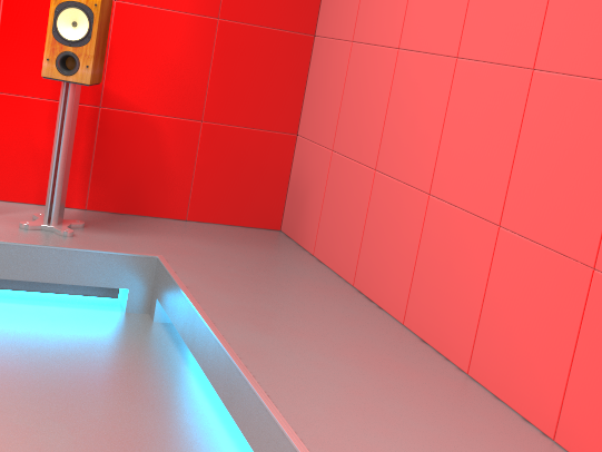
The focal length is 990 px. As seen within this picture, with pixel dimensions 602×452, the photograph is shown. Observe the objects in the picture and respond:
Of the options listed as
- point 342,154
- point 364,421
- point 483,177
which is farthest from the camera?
point 342,154

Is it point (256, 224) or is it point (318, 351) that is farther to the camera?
point (256, 224)

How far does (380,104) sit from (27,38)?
5.41 ft

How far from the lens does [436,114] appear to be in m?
3.62

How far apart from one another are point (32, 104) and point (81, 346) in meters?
1.45

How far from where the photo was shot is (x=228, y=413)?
10.5 ft

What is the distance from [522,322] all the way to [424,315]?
615mm

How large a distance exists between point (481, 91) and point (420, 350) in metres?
0.91

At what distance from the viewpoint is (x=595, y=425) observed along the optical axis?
2619mm

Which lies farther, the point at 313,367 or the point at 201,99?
the point at 201,99

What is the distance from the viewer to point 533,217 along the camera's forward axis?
117 inches

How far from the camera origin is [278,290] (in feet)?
12.7

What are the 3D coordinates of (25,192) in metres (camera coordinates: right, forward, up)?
(-1.30, 4.61, 0.16)

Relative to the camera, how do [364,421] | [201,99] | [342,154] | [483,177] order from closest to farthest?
[364,421] → [483,177] → [342,154] → [201,99]

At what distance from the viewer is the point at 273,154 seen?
4.96 metres

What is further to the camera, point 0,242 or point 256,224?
point 256,224

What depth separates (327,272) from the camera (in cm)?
434

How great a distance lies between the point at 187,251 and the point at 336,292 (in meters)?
0.70

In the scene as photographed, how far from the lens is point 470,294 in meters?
3.27

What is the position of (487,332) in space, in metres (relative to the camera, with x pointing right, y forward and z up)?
(0.59, 3.15, -0.34)

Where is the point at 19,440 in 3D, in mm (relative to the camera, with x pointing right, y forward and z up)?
(-786, 2741, -598)

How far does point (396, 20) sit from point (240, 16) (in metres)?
1.01

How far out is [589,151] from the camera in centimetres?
276
